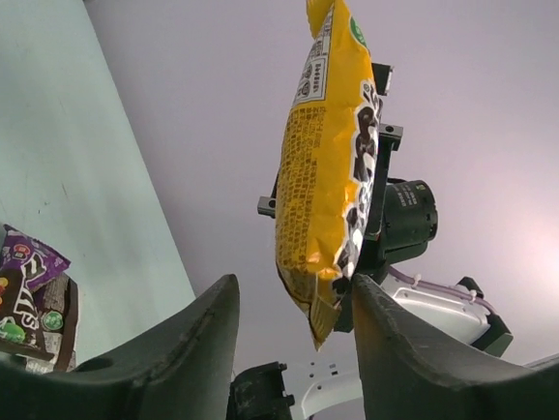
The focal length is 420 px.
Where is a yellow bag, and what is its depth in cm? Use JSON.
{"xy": [332, 128], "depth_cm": 14.9}
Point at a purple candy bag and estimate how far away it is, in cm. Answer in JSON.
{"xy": [27, 254], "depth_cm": 33.6}
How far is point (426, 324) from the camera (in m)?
0.10
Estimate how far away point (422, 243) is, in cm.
37.3
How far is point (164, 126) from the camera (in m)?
0.84
